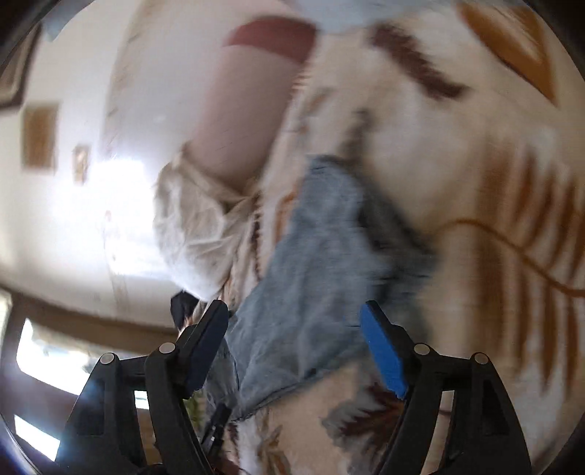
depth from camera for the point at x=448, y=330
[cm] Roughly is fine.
10 centimetres

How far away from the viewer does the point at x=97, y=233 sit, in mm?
810 millimetres

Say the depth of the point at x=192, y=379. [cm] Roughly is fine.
6 centimetres

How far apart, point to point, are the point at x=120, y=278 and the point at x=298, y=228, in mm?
1289 millimetres

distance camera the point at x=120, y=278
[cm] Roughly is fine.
103 centimetres

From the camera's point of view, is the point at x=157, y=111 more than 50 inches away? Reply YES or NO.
NO

